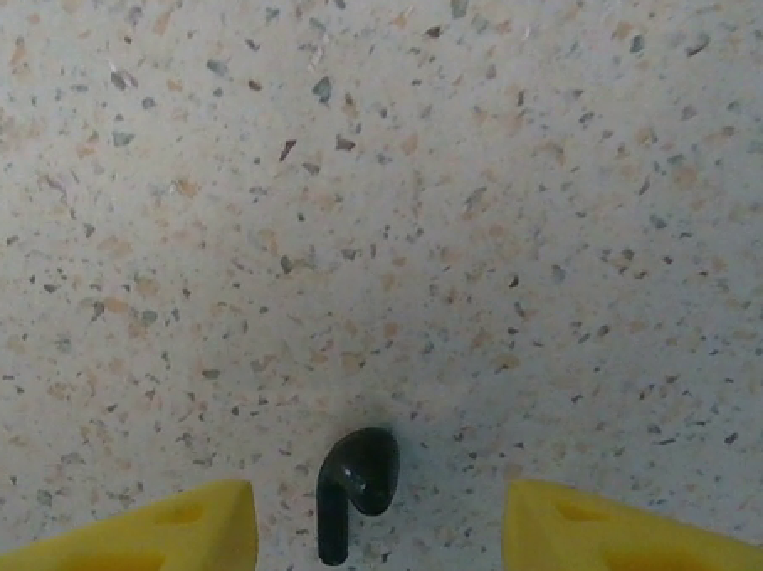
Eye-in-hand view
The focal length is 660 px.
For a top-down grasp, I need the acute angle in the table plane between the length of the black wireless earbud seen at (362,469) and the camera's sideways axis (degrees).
64
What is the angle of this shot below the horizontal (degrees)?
73
